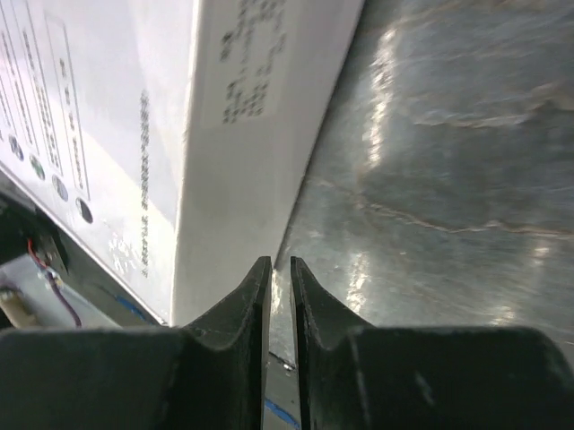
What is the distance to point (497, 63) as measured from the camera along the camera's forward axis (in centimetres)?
10.0

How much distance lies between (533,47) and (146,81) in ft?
0.345

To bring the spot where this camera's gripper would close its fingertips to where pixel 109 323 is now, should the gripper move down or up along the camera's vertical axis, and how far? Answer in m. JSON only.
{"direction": "down", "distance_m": 0.113}

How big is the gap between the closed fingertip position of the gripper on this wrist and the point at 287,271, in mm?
47

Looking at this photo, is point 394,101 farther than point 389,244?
No

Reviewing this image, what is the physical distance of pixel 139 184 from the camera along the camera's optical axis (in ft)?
0.410

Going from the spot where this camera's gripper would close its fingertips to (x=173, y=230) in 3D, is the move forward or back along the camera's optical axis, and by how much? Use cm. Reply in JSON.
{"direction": "back", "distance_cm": 2.6}

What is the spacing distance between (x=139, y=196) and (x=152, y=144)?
28 millimetres

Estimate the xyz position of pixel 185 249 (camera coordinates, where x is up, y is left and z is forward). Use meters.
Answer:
(-0.012, 0.037, 0.129)

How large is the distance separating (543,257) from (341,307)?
7.6 centimetres

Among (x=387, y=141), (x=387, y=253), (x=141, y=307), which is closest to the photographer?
(x=387, y=141)

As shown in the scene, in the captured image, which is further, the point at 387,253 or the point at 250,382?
the point at 387,253

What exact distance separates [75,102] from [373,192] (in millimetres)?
116

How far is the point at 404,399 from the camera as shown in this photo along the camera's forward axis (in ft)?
0.099

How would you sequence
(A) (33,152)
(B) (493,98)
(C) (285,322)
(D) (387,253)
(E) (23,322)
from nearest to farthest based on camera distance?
(B) (493,98) → (D) (387,253) → (A) (33,152) → (C) (285,322) → (E) (23,322)

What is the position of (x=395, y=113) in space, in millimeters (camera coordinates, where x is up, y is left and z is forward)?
(36, -39, 123)

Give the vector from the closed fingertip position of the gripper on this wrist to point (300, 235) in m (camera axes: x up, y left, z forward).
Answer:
(0.011, -0.010, 0.028)

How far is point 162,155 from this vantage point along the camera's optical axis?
0.108m

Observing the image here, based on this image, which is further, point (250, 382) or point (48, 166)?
point (48, 166)

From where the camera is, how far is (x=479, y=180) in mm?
116

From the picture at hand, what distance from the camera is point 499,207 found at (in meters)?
0.116

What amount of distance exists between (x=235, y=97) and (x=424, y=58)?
61 mm

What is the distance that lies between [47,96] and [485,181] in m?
0.165

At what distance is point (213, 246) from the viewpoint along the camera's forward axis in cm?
13.9

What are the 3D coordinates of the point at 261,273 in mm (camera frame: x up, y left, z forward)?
(-20, 8, 120)

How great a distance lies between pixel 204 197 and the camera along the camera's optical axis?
118 millimetres

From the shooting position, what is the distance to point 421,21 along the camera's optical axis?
10.6cm
